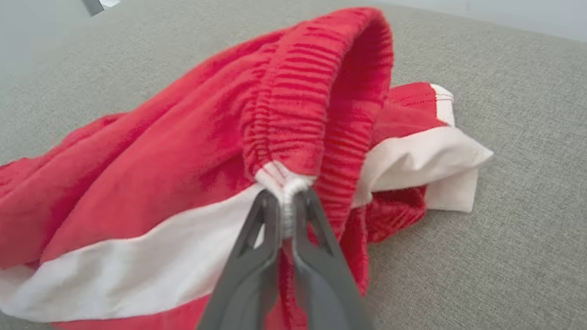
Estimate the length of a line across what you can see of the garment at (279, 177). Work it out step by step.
True span ≈ 28.7 cm
Edge pixels: (1, 308), (451, 97)
Span in pixels = √((451 - 1)² + (308 - 97)²) = 497 px
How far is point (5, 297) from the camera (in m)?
0.199
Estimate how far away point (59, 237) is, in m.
0.173
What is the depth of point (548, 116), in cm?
23.7
